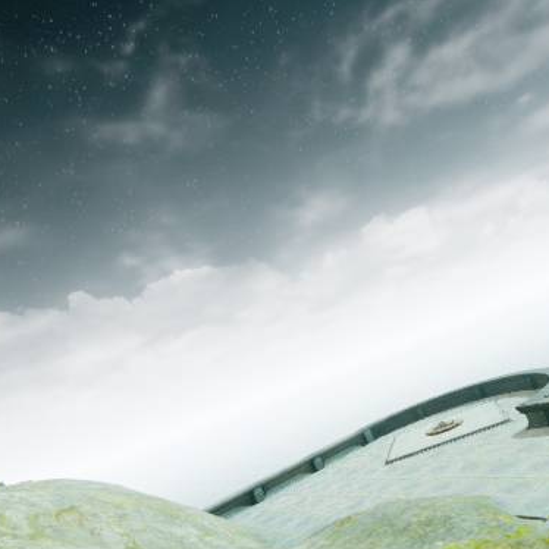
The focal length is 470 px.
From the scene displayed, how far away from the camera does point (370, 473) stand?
20.0 meters

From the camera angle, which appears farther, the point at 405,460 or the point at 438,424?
the point at 438,424

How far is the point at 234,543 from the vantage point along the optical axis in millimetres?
15352

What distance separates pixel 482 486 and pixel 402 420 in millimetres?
15119

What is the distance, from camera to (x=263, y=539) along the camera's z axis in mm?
16641

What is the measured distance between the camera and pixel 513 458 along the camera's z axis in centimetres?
1441

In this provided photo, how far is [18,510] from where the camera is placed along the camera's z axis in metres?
13.1

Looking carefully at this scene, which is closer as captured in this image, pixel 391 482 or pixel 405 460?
pixel 391 482

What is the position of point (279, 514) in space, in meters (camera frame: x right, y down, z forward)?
(0.34, 10.20, 19.57)

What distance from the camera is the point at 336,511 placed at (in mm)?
16684

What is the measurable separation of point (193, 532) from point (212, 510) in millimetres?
7527

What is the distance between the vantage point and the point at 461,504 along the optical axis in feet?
37.1

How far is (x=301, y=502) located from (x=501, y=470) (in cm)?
925

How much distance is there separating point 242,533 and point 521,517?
396 inches

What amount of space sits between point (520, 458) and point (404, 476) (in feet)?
15.6

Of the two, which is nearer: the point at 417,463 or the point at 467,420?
the point at 417,463

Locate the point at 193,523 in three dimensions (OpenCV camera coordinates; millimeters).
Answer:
(-2660, 8558, 16084)

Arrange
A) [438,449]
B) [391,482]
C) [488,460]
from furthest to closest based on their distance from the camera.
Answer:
[438,449], [391,482], [488,460]

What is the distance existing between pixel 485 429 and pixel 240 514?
1218 centimetres

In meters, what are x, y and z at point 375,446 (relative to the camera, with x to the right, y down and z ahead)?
(5.67, 9.64, 25.25)

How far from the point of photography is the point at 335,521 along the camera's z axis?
15262 mm

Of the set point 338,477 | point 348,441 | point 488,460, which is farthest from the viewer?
point 348,441

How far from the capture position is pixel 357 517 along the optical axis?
13927 mm
